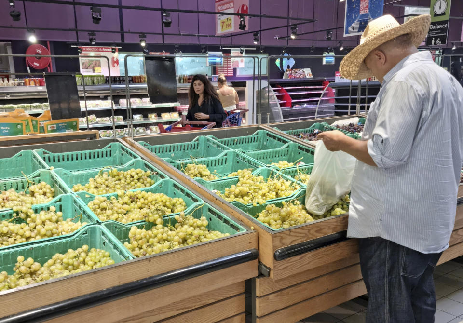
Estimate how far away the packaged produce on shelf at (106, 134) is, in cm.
747.3
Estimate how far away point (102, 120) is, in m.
7.352
